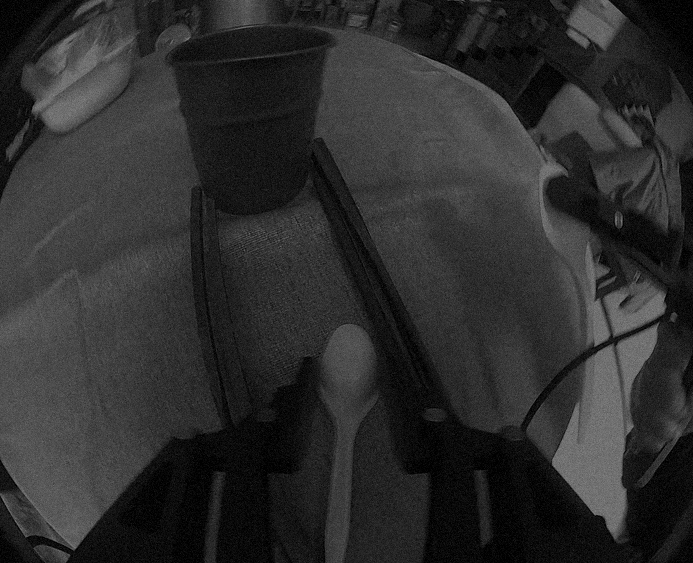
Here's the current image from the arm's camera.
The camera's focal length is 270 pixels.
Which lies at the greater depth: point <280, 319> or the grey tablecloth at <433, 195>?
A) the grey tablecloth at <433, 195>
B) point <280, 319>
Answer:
A
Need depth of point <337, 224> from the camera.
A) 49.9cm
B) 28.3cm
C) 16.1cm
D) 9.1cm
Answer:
C
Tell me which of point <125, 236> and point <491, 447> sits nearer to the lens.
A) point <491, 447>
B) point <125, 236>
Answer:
A
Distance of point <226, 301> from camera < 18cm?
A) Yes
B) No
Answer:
A
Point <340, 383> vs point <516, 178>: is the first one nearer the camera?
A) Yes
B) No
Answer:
A
